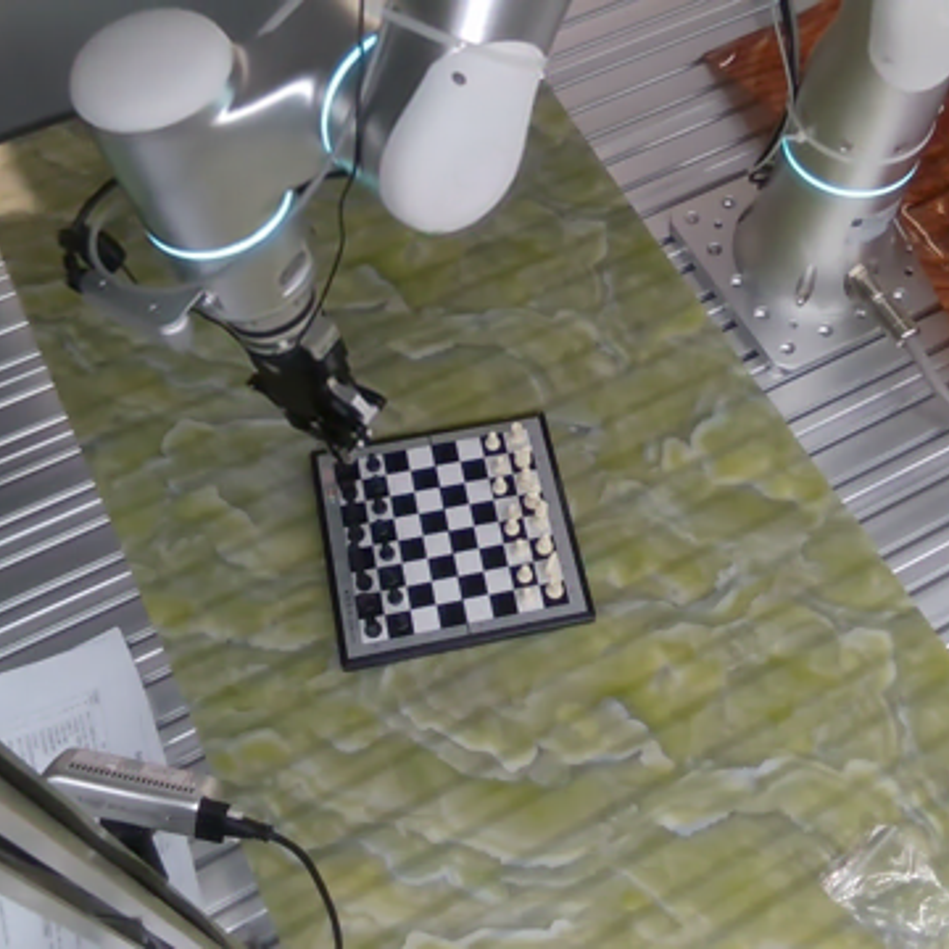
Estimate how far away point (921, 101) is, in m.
0.990
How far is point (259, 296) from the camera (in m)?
0.825
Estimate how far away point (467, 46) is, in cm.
66.8
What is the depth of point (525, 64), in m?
0.691
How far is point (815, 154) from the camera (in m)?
1.062
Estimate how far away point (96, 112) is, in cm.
68.2
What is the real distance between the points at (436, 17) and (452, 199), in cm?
10.2
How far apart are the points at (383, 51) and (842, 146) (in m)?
0.486
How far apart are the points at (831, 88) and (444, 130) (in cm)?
44.8
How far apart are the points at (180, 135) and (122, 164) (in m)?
0.047
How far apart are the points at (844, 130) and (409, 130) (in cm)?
47.9
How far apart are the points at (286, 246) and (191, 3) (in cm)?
17.8
